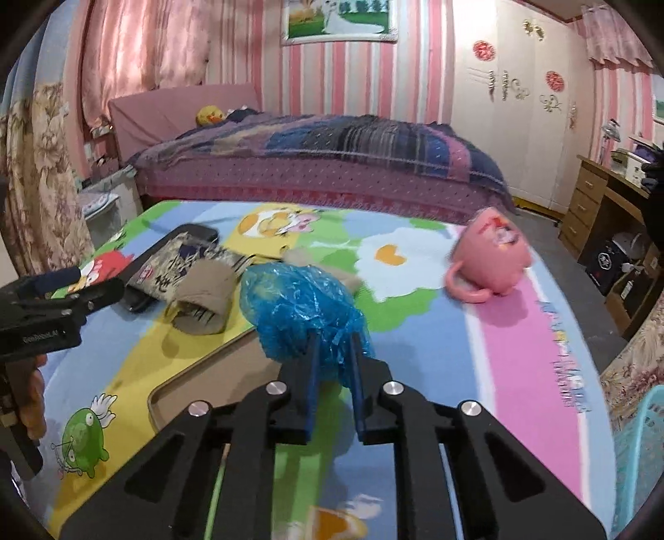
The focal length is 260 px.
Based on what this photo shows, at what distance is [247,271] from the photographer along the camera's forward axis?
0.145m

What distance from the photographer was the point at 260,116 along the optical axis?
2.298 metres

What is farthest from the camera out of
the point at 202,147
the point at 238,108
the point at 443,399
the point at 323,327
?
the point at 238,108

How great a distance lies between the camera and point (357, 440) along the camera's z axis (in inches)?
5.12

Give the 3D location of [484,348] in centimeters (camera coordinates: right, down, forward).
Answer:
(12.6, 6.3, 18.0)

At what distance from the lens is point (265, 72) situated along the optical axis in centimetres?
230.4

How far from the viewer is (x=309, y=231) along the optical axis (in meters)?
0.312

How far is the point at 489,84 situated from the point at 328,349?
245.6cm

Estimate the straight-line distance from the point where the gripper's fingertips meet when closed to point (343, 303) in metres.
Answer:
0.021

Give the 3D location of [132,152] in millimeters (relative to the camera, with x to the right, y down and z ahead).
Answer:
(-1390, -837, 1214)

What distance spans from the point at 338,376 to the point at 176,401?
0.119 m

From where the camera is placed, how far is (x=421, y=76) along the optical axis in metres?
1.977

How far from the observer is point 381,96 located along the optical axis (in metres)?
2.240

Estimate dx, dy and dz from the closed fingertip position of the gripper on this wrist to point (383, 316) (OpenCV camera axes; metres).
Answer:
(0.042, 0.000, 0.085)

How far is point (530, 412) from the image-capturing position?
0.126 meters

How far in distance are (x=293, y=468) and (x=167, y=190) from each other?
1572mm

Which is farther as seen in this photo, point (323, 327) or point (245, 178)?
point (245, 178)

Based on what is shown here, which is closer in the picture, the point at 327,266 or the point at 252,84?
the point at 327,266

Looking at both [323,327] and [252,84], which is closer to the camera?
[323,327]

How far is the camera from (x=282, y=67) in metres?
2.239

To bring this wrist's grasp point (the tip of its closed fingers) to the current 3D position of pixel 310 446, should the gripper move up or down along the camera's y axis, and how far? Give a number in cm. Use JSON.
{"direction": "down", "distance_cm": 6.6}

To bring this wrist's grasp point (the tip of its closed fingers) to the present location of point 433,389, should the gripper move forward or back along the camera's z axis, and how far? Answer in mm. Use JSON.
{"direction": "forward", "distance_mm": 27}

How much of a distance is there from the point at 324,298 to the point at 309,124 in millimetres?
1429

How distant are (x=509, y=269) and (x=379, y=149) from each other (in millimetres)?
821

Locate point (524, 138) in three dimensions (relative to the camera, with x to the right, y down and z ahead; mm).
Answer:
(1707, -1193, 1552)

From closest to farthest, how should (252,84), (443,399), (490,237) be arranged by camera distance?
(443,399)
(490,237)
(252,84)

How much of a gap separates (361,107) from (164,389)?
2.960m
